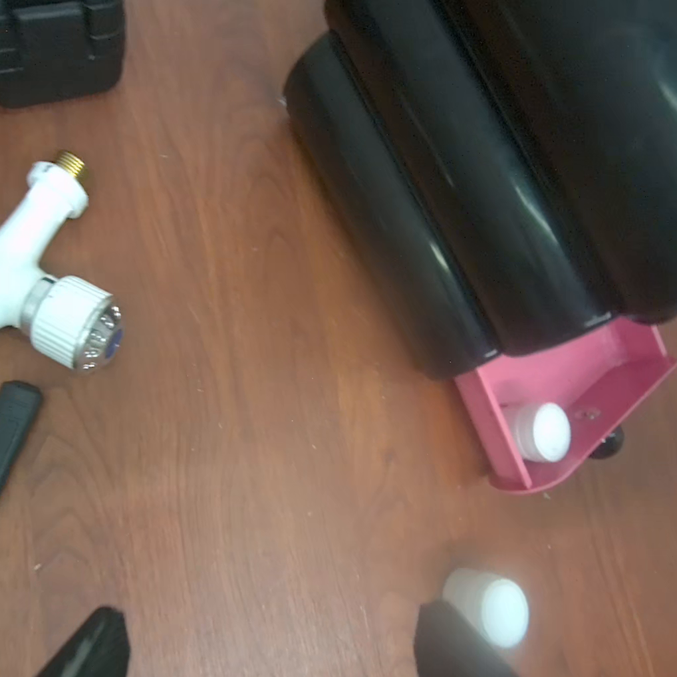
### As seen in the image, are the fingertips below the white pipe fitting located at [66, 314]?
Yes.

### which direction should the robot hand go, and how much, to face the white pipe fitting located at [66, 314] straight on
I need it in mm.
Left: 91mm; up: 18mm.

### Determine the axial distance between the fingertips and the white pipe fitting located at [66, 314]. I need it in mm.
118mm.

